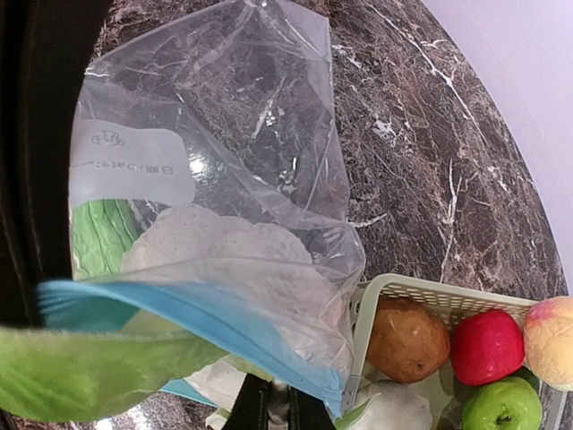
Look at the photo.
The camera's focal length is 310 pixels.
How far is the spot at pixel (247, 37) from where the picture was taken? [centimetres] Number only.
29.9
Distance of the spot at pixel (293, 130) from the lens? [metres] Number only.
0.279
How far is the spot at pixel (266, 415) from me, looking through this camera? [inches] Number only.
2.6
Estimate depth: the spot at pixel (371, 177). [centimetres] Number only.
28.8
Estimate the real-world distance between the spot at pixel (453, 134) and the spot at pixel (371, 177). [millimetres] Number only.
148
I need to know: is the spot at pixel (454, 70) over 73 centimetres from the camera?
No
